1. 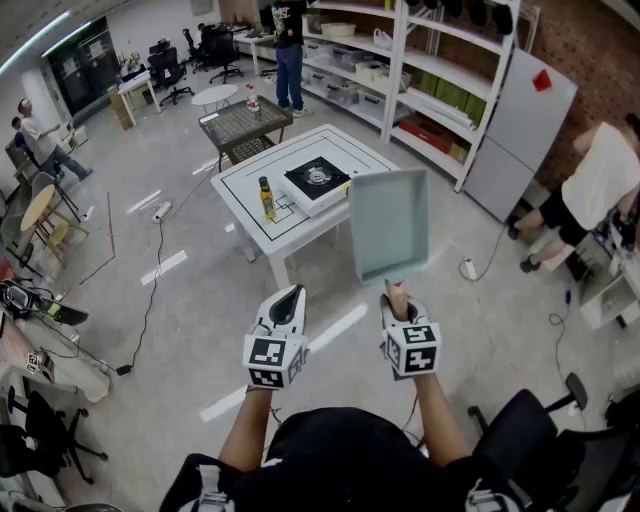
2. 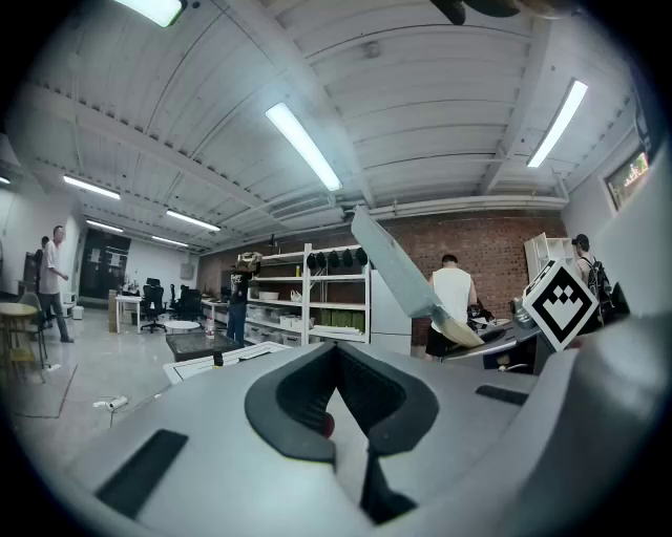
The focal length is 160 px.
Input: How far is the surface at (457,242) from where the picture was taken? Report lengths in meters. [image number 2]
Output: About 2.2 m
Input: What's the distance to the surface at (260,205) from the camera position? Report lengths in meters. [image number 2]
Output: About 2.8 m
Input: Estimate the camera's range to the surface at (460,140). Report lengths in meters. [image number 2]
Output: About 1.3 m
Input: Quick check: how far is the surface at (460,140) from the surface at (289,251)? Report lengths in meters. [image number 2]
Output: About 3.6 m
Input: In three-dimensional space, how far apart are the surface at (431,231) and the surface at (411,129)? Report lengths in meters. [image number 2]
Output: About 1.7 m
